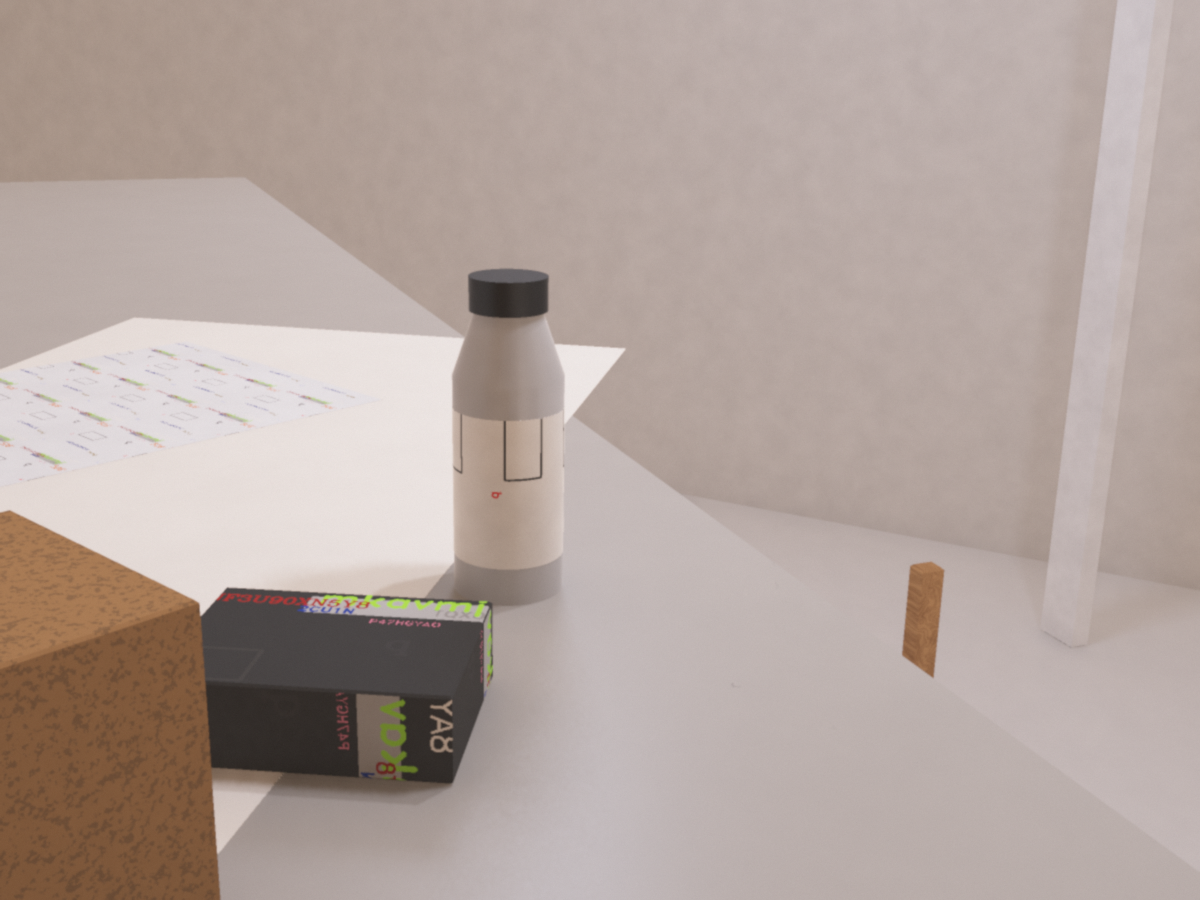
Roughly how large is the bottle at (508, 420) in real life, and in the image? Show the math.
Actual size ≈ 12.8 cm
Edge pixels: (508, 269), (508, 605)
Size in pixels = 605 − 269 = 336 px
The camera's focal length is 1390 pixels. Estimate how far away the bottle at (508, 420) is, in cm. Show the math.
Depth = focal length × actual size ÷ size in pixels = 1390 × 12.8 ÷ 336 = 53.0 cm
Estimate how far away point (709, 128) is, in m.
3.157
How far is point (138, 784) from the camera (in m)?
0.312
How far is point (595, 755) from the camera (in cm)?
42.7
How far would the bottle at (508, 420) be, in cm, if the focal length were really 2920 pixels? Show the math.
Depth = focal length × actual size ÷ size in pixels = 2920 × 12.8 ÷ 336 = 111.2 cm
